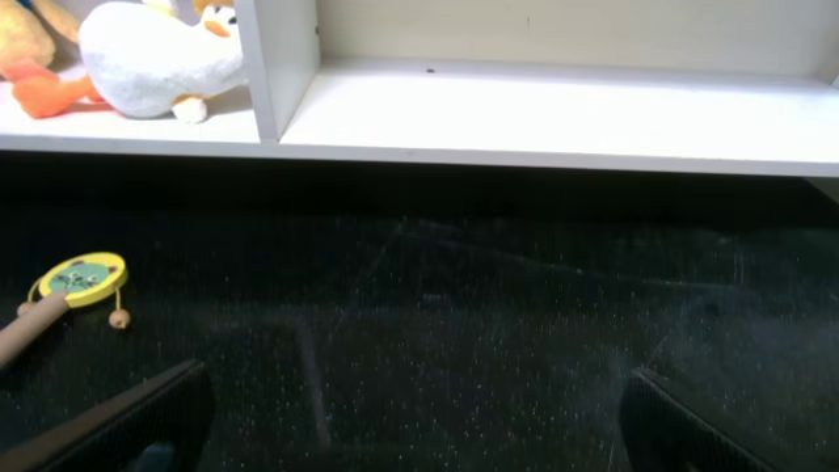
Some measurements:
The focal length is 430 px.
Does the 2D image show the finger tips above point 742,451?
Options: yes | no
yes
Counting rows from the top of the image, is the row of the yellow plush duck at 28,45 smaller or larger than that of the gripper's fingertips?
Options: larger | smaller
smaller
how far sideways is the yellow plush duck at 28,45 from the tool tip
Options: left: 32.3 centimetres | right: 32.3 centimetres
left: 32.3 centimetres
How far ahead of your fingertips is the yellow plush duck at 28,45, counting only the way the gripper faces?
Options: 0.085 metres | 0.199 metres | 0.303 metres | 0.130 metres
0.303 metres
